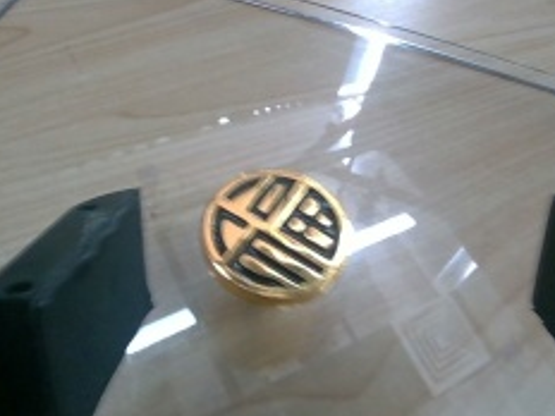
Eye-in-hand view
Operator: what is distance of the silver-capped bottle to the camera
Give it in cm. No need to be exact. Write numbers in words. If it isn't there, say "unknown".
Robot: unknown
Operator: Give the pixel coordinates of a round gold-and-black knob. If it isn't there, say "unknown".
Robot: (273, 235)
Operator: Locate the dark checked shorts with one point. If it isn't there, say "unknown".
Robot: unknown
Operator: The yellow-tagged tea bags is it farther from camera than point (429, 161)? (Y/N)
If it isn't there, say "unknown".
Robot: unknown
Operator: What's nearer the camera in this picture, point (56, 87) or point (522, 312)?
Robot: point (522, 312)
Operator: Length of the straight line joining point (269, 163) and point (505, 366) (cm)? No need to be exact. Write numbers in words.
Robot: nine centimetres
